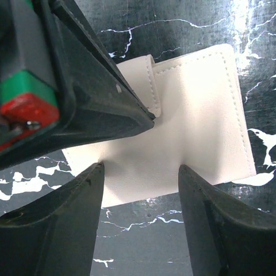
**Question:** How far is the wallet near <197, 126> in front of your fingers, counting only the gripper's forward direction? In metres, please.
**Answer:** 0.009 m

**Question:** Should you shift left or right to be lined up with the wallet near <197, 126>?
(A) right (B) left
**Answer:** A

